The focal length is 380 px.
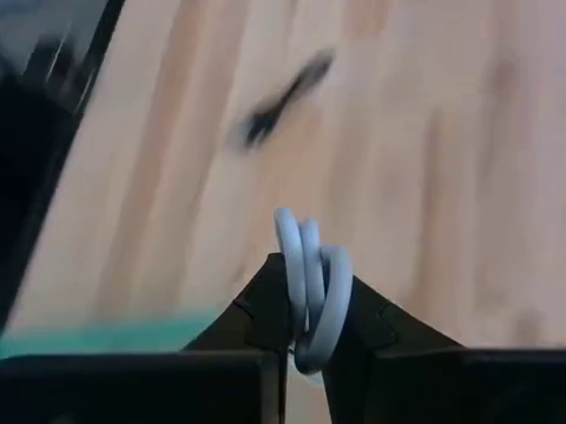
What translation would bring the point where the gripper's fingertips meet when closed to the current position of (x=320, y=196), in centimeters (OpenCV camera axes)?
(2.3, -3.1, 21.0)

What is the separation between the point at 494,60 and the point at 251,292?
0.362 meters

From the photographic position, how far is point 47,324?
0.306 m

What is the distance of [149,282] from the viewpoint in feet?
1.018

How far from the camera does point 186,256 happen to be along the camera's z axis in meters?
0.314

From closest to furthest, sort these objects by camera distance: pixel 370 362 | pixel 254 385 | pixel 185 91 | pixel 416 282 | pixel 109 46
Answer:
pixel 254 385
pixel 370 362
pixel 416 282
pixel 185 91
pixel 109 46

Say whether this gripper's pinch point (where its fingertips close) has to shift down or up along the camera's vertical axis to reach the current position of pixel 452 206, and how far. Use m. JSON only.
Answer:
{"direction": "up", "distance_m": 0.022}

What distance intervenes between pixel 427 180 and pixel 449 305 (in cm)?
9.9

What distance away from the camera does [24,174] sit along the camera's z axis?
35.3 centimetres

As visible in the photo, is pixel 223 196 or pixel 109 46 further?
pixel 109 46

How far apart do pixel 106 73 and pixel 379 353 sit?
410 millimetres

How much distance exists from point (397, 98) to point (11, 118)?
0.375 meters

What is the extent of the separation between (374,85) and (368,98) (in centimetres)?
1.5

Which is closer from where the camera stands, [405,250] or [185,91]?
[405,250]

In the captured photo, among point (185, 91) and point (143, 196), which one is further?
point (185, 91)

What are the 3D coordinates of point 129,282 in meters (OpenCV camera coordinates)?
(-0.127, 0.058, 0.311)

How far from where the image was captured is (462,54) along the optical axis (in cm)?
35.0

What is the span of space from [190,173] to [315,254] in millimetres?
256

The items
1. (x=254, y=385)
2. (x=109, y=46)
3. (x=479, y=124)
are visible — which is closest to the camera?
(x=254, y=385)

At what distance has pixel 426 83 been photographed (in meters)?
0.344

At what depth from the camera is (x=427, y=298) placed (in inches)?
11.30

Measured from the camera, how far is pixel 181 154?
344mm

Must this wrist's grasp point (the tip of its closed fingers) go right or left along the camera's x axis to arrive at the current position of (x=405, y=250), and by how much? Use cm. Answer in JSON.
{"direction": "right", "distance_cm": 8.7}

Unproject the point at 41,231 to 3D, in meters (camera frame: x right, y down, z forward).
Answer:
(-0.215, 0.017, 0.334)

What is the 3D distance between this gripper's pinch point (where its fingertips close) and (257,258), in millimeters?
201

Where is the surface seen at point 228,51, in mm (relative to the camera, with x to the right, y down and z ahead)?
(-54, -159, 376)

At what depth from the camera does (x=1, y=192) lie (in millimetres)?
349
